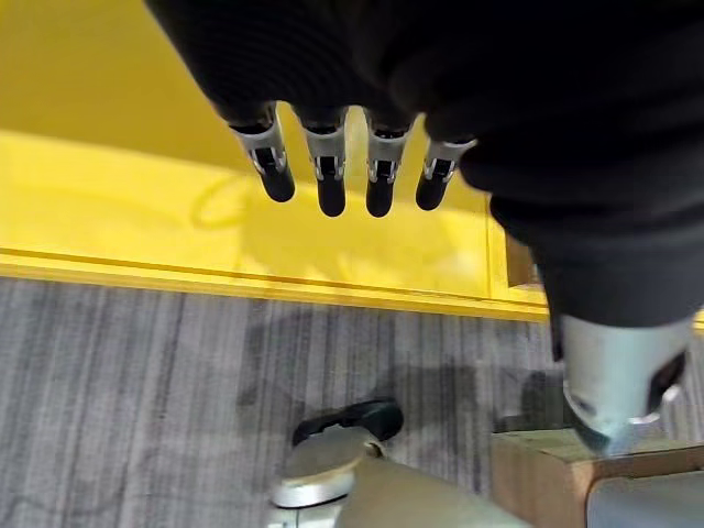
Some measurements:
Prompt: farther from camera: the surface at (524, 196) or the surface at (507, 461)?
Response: the surface at (507, 461)

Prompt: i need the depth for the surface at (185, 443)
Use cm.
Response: 53.3 centimetres

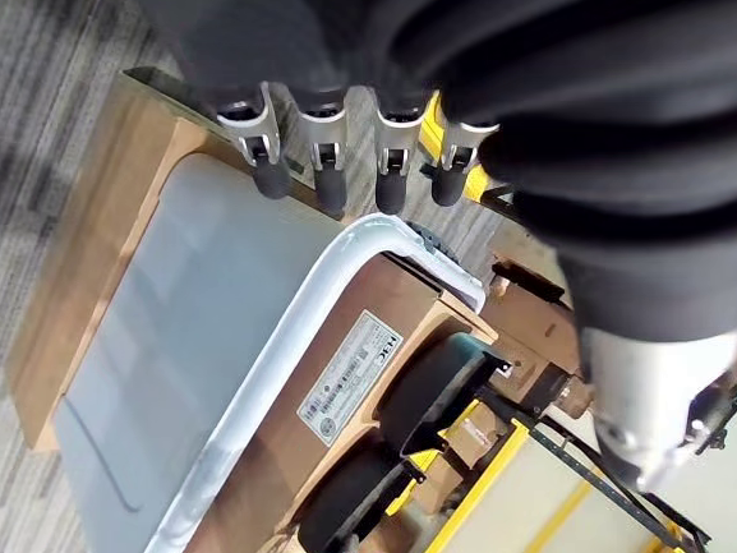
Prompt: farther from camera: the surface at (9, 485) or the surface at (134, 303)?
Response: the surface at (9, 485)

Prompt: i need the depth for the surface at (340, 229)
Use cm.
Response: 39.9 centimetres

